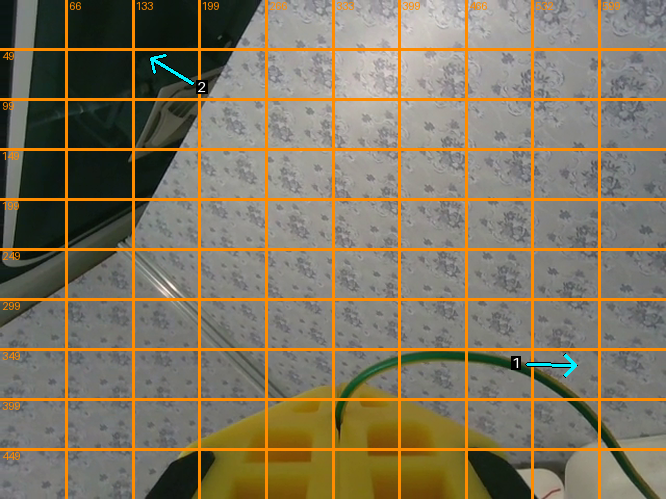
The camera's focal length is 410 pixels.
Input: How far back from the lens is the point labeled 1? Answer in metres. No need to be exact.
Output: approximately 0.6 metres
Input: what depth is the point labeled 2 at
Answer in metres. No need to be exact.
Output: approximately 3.1 metres
